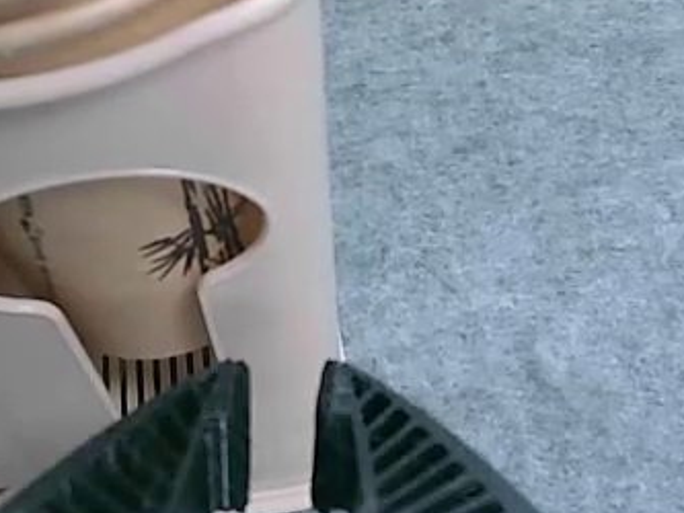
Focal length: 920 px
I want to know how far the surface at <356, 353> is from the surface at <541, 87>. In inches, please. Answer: Around 5.2 inches.
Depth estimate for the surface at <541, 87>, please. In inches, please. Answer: Around 13.2 inches.
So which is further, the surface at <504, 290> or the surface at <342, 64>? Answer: The surface at <342, 64>.
